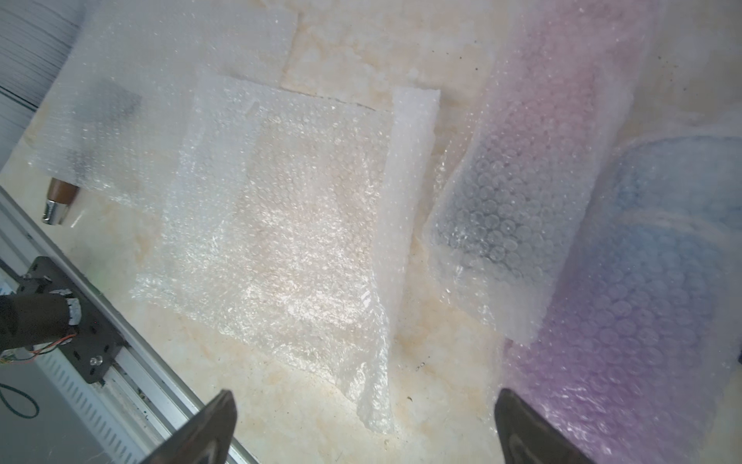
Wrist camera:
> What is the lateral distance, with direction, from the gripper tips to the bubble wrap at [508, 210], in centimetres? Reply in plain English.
It comes to 9.8 cm right.
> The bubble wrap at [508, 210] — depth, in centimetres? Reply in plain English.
18.2 cm.
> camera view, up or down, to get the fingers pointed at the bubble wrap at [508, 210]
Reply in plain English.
I'd say up.
